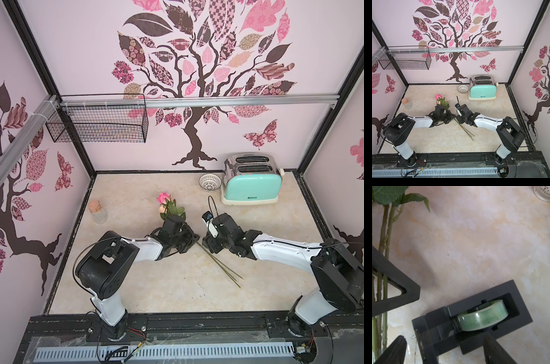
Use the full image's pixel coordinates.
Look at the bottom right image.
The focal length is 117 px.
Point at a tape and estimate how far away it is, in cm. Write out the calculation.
Pixel: (482, 315)
Opposite edges: (460, 325), (505, 307)
Span in pixels = √((505 - 460)² + (325 - 307)²) = 48 px
Actual span ≈ 4.6 cm
Distance = focal length · actual span / span in pixels = 117 · 4.6 / 48 = 11.2 cm
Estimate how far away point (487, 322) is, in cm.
10.1
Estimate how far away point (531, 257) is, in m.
0.20
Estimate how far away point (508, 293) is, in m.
0.12
